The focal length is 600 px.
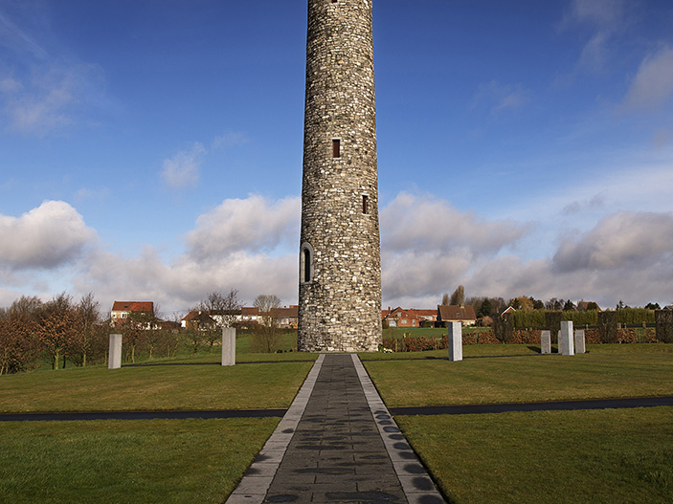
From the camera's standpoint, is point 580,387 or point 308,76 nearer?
point 580,387

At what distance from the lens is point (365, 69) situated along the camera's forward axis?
101 ft

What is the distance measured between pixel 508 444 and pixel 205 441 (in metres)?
4.60

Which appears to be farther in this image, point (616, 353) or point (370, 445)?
point (616, 353)

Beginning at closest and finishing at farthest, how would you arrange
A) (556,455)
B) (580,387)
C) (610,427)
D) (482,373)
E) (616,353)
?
1. (556,455)
2. (610,427)
3. (580,387)
4. (482,373)
5. (616,353)

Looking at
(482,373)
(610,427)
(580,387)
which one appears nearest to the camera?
(610,427)

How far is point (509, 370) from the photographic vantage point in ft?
64.5

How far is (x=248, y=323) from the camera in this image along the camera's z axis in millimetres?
58414

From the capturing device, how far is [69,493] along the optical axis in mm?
6721

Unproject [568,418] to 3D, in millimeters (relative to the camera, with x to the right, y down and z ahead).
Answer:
(4201, 3004, 10886)

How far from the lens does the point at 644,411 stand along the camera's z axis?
1157 cm

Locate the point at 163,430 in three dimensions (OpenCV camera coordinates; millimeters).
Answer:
(-2985, 3076, 10504)

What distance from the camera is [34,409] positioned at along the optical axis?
1383 centimetres

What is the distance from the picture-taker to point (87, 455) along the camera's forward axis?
833 centimetres

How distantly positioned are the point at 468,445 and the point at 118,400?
9471 millimetres

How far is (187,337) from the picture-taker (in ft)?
148

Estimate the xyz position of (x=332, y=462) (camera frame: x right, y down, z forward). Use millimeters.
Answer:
(-46, 2740, 7921)

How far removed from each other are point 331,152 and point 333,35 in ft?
20.1

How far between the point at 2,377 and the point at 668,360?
26046 millimetres

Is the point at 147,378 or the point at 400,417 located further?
the point at 147,378

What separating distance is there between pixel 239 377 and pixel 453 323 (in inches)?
347

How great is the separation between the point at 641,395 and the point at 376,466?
9395 mm

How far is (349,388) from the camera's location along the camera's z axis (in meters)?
16.0
